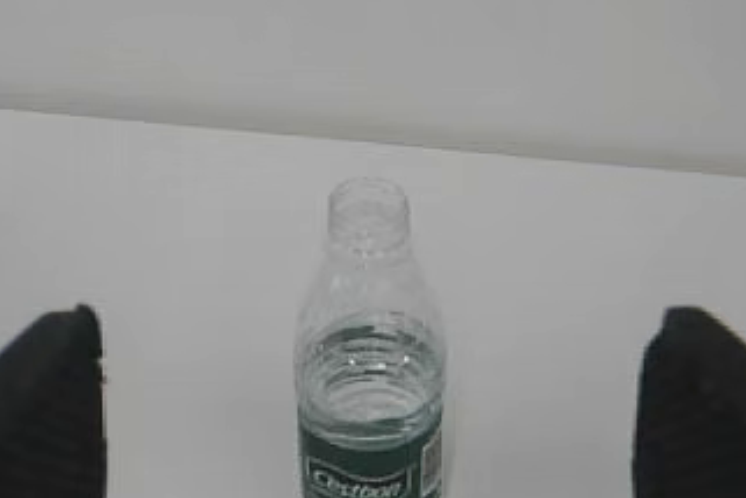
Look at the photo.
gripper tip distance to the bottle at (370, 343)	31.3 centimeters
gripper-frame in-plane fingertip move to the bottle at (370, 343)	right by 0.7 centimeters; down by 18.2 centimeters
